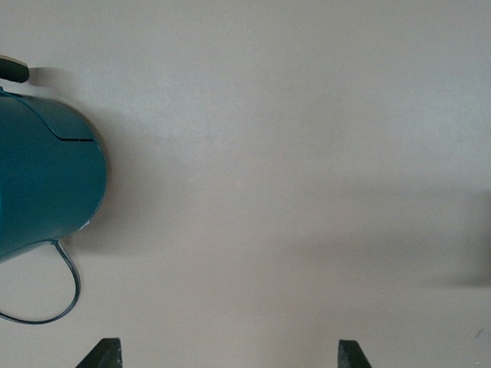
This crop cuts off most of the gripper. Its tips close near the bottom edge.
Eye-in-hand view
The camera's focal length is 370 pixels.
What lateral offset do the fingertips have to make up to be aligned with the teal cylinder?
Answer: Close to 9.4 inches to the left.
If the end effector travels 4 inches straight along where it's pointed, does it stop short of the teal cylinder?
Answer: Yes
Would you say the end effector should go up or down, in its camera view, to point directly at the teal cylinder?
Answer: Up in the wrist-cam view.
